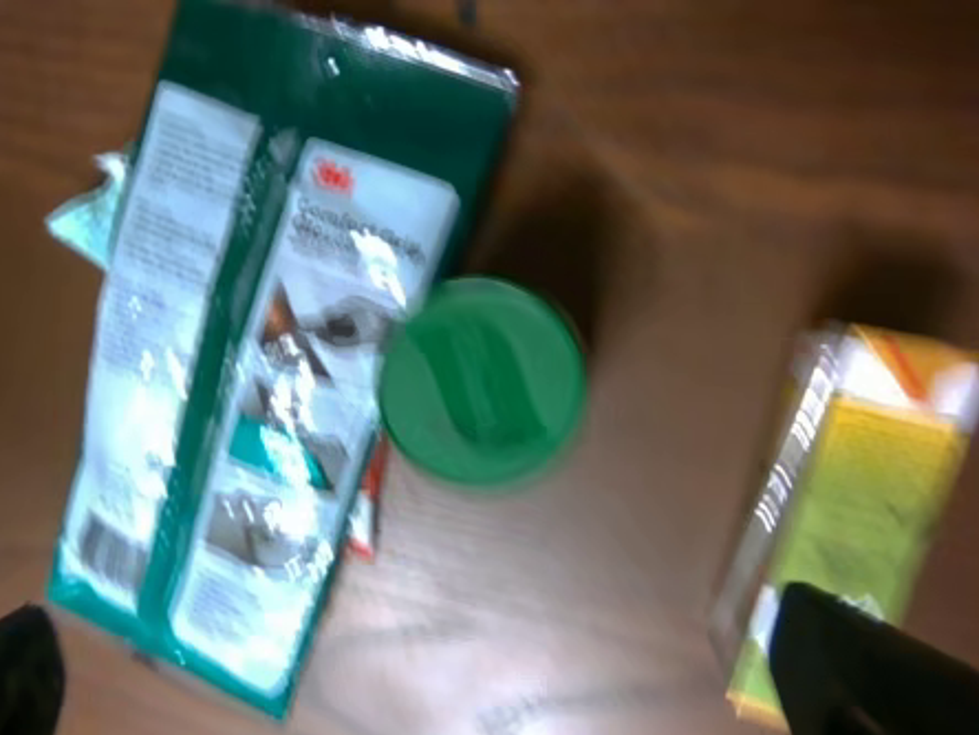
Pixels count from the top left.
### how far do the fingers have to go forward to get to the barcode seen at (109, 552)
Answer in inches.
7.9

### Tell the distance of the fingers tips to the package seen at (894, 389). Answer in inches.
7.8

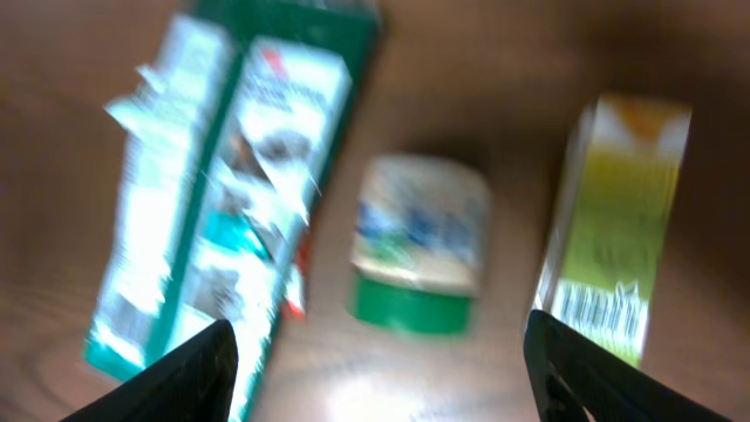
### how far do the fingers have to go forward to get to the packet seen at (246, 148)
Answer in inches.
6.1

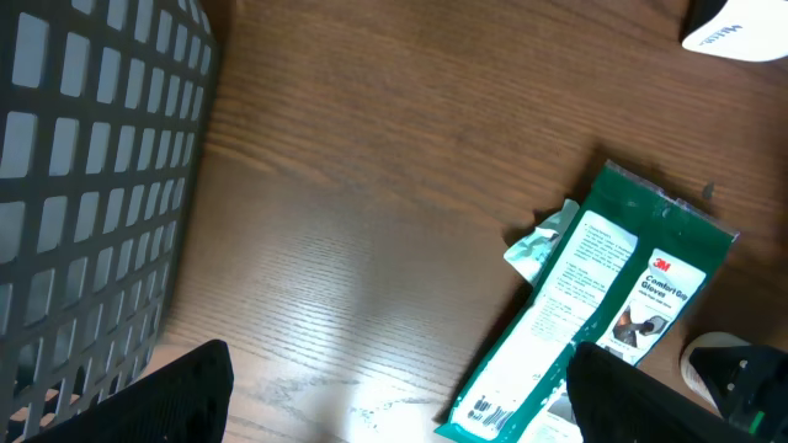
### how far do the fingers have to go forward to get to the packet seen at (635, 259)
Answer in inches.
8.7

